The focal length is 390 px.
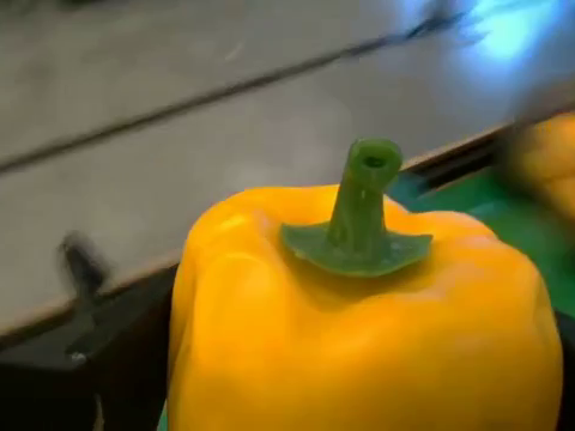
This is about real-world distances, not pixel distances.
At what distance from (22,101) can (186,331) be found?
2.020 meters

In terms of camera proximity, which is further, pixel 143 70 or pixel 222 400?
pixel 143 70

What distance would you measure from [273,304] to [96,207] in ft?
4.691

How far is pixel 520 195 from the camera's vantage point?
0.990 feet

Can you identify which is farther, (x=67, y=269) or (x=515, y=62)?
(x=515, y=62)

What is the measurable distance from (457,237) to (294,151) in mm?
1411

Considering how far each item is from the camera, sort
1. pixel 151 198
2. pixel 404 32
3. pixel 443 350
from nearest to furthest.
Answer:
pixel 443 350
pixel 151 198
pixel 404 32

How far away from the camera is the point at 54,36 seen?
194.8cm

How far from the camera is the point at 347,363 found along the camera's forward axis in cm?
6.3

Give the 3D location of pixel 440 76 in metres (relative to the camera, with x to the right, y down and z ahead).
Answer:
(0.667, -0.609, 1.696)

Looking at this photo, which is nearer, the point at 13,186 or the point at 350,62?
the point at 13,186

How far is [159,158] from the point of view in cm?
146.5

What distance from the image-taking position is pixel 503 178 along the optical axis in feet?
1.028

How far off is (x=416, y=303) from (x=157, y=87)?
1827mm

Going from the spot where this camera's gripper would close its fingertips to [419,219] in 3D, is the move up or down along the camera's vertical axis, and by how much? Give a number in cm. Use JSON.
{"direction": "up", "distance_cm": 1.9}

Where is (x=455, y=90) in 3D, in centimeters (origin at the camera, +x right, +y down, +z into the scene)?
(71.2, -52.9, 164.1)

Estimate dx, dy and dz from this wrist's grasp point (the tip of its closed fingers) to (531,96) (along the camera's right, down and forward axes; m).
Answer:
(0.168, -0.107, 0.172)

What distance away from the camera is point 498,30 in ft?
6.157

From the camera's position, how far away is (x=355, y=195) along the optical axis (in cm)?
7.5

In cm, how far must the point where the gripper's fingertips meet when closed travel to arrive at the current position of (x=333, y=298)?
3.6

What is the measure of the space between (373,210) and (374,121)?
155.9 centimetres

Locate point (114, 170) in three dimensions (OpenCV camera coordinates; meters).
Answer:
(-0.642, -0.166, 1.436)

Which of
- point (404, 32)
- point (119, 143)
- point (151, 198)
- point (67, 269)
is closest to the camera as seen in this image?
point (67, 269)

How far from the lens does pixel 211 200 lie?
4.437 feet

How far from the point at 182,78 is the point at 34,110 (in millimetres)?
636

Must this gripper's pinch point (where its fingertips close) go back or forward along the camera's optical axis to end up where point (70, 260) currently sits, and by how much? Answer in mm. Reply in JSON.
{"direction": "forward", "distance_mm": 156}

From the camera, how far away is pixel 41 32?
1972 mm
